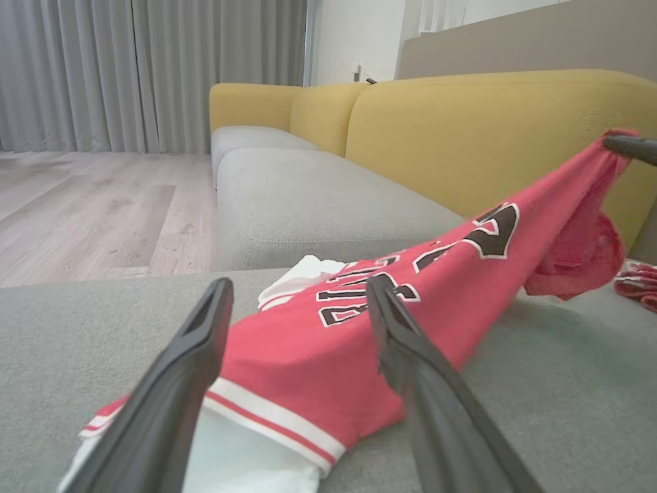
Operator: Which of the yellow backrest at x=502, y=129 or point x=423, y=56 is the shorter distance from the camera?
[A] point x=423, y=56
[B] the yellow backrest at x=502, y=129
Robot: [B] the yellow backrest at x=502, y=129
Operator: Depth to point x=407, y=35, please.
[A] 1.75m
[B] 2.62m
Robot: [A] 1.75m
Operator: Camera-wise, point x=267, y=407 or point x=239, y=257, which is closer?
[A] point x=267, y=407
[B] point x=239, y=257
Robot: [A] point x=267, y=407
Operator: Point x=212, y=116 is how far from the camera?
[A] 2.72m
[B] 1.61m
Robot: [A] 2.72m
Operator: how far point x=212, y=116 from the yellow backrest at x=502, y=129
[A] 1.26m
[B] 2.49m
Robot: [B] 2.49m
Operator: Can you tell how far point x=251, y=97 is from the camera?
[A] 2.64m
[B] 4.96m
Robot: [A] 2.64m
Operator: Estimate the distance from the camera to point x=65, y=207.
[A] 6.35m
[B] 12.74m
[C] 1.58m
[D] 3.16m
Robot: [C] 1.58m
